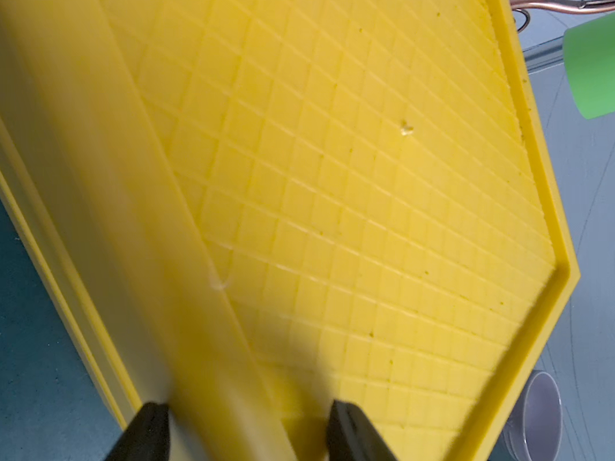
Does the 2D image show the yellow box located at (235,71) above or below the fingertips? The yellow box located at (235,71) appears above the fingertips in the 2D image.
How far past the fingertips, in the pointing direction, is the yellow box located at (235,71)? The forward distance from the fingertips along the gripper's pointing direction to the yellow box located at (235,71) is 0.025 m.
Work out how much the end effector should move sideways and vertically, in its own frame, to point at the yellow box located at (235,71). In gripper coordinates, pointing the fingers straight at the yellow box located at (235,71) calls for a shift of 0.004 m to the left and 0.075 m up.
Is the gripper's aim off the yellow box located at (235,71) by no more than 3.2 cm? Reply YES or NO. NO
